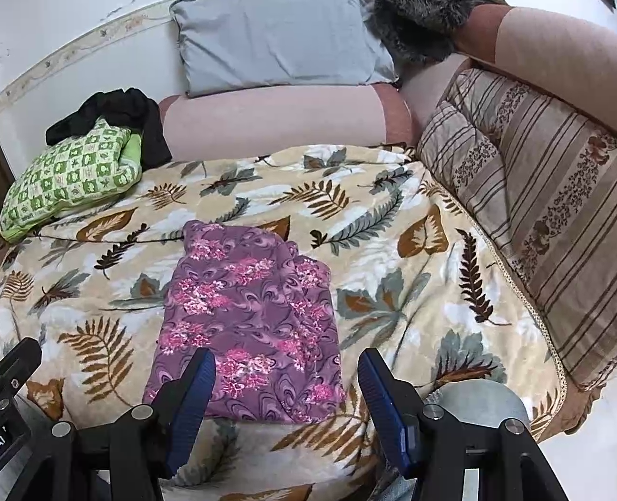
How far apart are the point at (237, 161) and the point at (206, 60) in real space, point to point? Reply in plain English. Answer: approx 355 mm
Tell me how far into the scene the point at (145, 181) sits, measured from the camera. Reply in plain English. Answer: The camera is 727 mm from the point at (145, 181).
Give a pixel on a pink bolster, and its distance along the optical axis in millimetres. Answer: (275, 121), 746 mm
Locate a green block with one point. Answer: The camera can't see the green block from here.
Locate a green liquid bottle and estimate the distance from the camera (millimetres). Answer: I don't see any green liquid bottle in this image.
